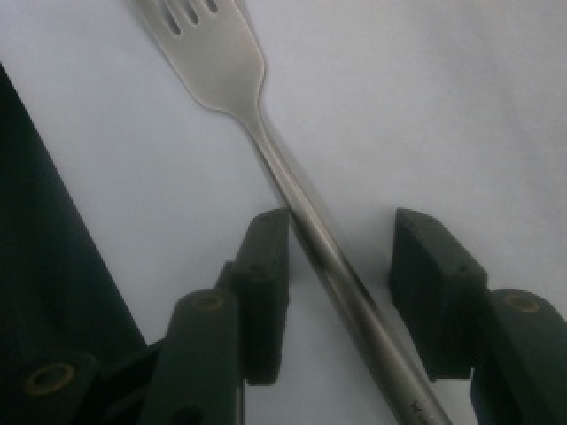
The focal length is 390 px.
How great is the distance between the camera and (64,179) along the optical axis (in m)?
0.12

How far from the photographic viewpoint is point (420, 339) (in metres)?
0.07

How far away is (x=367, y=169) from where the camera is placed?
0.357ft

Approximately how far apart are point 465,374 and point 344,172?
6.0cm

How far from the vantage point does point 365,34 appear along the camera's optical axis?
0.344ft

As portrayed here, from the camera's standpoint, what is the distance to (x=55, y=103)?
11.5 centimetres

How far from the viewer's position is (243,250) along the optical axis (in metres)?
0.08

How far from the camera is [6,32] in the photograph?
11.5 centimetres

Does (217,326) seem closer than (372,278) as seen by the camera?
Yes

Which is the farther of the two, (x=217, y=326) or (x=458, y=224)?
(x=458, y=224)

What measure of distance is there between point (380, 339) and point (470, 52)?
0.08m

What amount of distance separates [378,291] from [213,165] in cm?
6.0

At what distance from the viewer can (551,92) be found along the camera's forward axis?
0.336ft

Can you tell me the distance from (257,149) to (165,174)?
0.03 metres

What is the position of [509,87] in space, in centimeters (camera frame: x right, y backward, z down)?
(6.3, -10.3, -3.5)

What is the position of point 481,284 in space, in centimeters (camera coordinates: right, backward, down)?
(3.5, -6.5, 1.3)

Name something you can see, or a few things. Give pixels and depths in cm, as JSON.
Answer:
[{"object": "fork", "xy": [224, 54], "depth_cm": 10.7}]

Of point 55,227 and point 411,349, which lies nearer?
point 411,349
